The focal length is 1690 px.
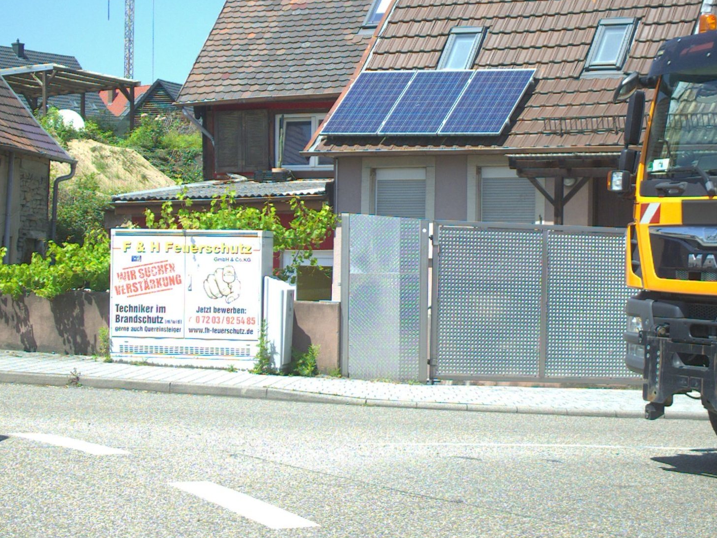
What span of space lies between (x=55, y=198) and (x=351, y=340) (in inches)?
648

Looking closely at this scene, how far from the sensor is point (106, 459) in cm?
1100

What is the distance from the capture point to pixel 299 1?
31.8m

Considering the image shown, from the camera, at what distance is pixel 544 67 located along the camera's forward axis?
84.2 feet

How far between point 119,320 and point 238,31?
12.7 m

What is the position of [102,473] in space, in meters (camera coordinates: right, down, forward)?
(-1.58, 1.25, 10.43)

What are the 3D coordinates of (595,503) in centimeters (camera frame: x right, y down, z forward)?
(138, 136, 991)

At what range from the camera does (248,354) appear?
19062mm

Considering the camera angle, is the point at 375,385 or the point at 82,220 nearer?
the point at 375,385

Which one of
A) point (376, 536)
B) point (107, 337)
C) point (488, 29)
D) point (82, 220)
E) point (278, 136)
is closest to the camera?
point (376, 536)

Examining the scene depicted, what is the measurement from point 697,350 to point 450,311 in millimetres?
8368

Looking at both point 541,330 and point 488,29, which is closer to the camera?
point 541,330

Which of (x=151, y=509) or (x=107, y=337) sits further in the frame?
(x=107, y=337)

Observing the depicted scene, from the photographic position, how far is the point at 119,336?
19493 mm

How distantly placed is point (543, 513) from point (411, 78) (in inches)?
688

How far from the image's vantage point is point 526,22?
26425 millimetres

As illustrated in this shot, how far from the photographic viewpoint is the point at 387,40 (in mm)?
27360

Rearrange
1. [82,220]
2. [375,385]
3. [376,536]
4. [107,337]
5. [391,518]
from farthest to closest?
[82,220], [107,337], [375,385], [391,518], [376,536]

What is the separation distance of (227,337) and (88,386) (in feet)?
7.09

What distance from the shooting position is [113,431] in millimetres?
13211

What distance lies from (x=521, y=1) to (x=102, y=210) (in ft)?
42.6

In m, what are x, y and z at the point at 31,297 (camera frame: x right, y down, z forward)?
(-3.92, 0.35, 20.16)

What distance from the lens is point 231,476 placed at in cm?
1048
